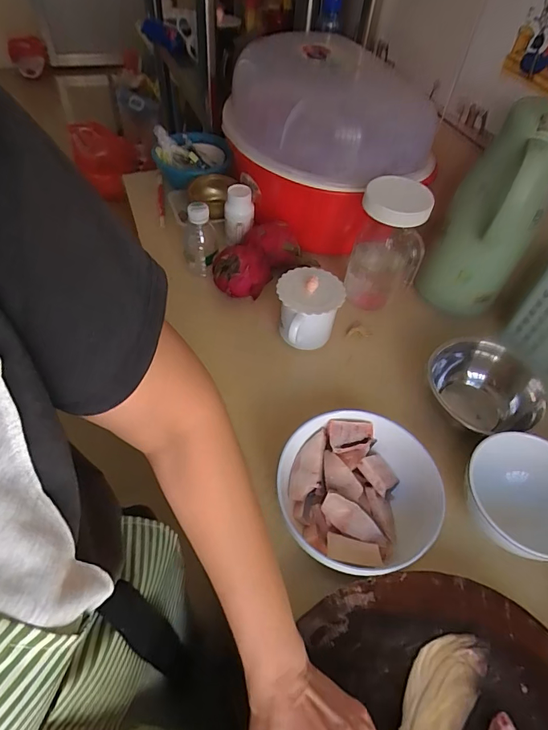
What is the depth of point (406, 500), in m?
0.428
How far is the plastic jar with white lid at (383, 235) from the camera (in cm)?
64.4
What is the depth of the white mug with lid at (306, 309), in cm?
59.8
